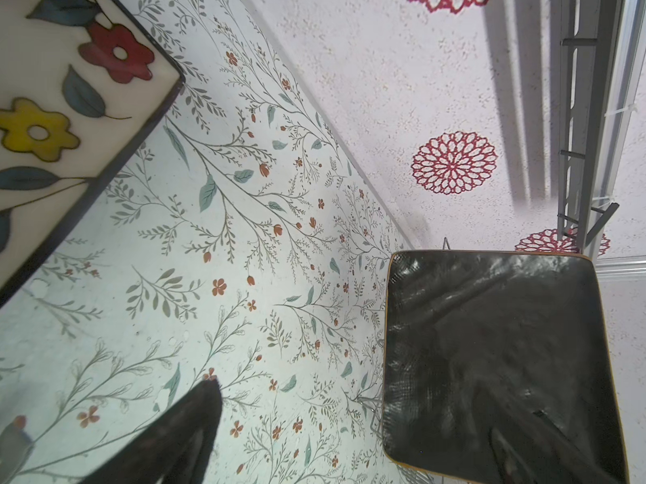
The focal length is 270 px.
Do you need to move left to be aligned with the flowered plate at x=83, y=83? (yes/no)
yes
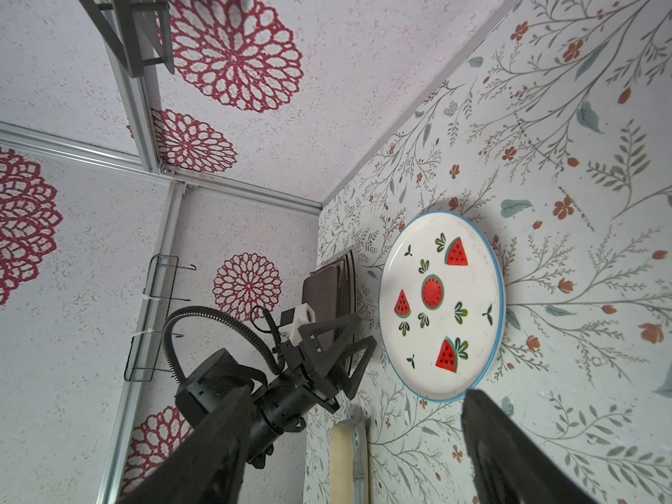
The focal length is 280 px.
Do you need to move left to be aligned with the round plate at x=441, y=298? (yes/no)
no
